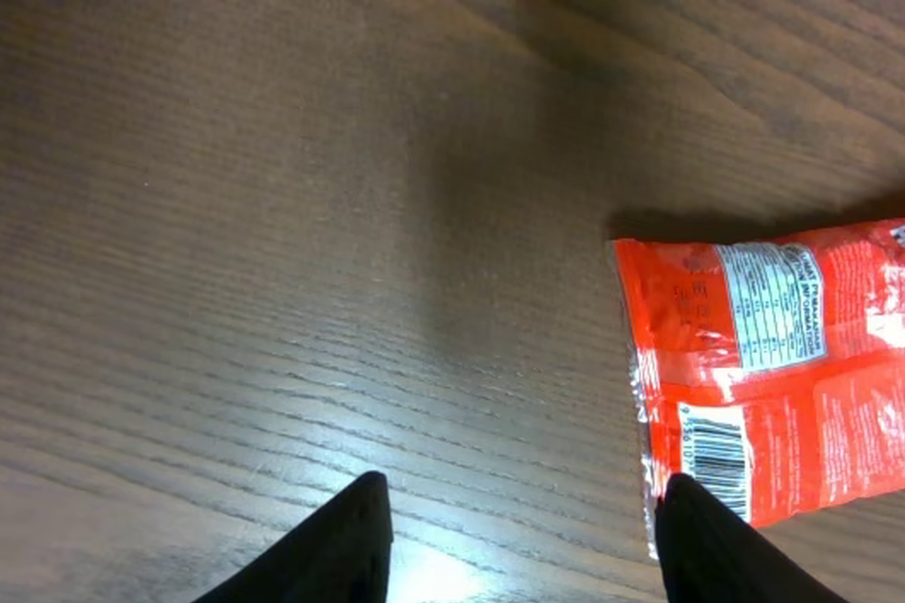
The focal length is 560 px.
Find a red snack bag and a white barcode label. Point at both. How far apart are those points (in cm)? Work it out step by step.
Red snack bag: at (832, 384), depth ≈ 18.1 cm
White barcode label: at (714, 450), depth ≈ 18.2 cm
Gap across the image ≈ 4.4 cm
Depth gap = 18.2 - 18.1 = 0.1 cm
Total distance = √(gap across the image² + depth gap²) = √(4.4² + 0.1²) = 4.4 cm
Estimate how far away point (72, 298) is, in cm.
17.7
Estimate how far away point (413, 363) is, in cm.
19.2
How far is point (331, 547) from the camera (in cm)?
7.1
